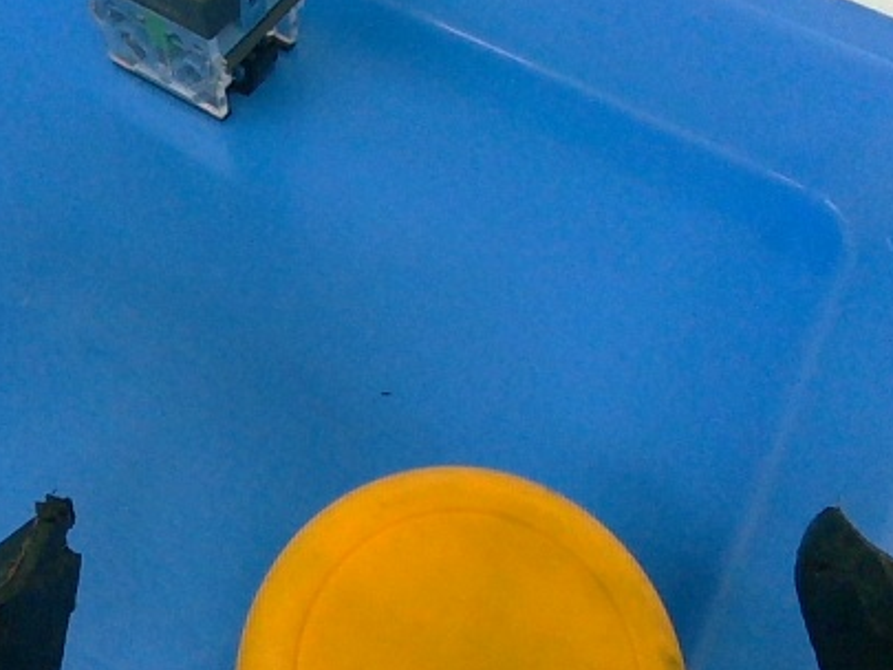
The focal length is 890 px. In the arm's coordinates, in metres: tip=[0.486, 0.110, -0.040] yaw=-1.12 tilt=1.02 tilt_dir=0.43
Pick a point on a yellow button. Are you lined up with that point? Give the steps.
Yellow button: at (459, 660)
Going straight down, the gripper lands at: (430, 550)
Offset right in the picture ≈ 0.000 m
Offset up in the picture ≈ -0.016 m
Picture right, in the arm's axes = (cos(yaw), sin(yaw)) = (cos(-1.12), sin(-1.12)) = (0.436, -0.900)
Picture up, in the arm's axes = (-sin(yaw), cos(yaw)) = (0.900, 0.436)
Move = offset right * picture right + offset up * picture up = 0.000 * (0.436, -0.900) + (-0.016) * (0.900, 0.436) = (-0.014, -0.007) m
New position = tip + move = (0.486, 0.110) + (-0.014, -0.007) = (0.472, 0.103) m
Distance to move = sqrt((-0.014)^2 + (-0.007)^2) = 0.016 m
Lined up (within 0.02 m)? 0.016 < 0.02, so yes
